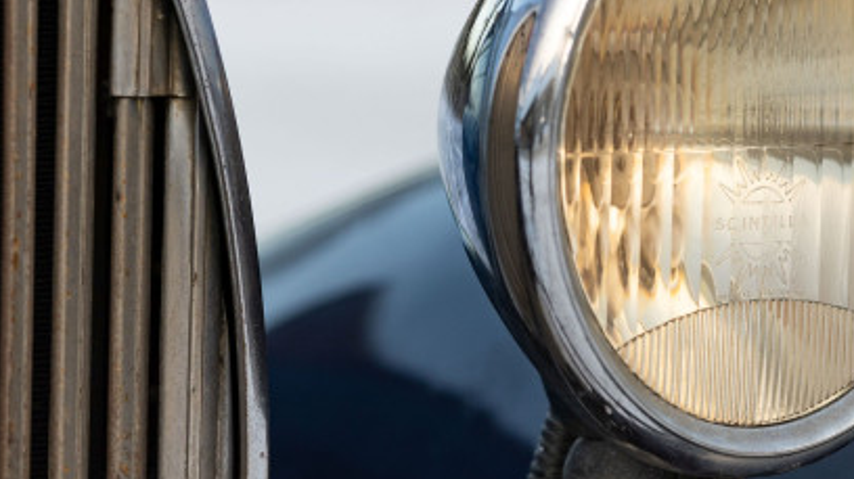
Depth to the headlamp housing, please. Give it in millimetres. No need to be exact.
1058 mm

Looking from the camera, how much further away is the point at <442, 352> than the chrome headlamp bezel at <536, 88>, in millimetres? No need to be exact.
467 mm

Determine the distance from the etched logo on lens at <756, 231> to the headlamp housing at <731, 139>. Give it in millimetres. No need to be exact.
35 mm

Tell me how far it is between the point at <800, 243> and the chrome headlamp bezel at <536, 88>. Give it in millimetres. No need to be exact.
131 mm

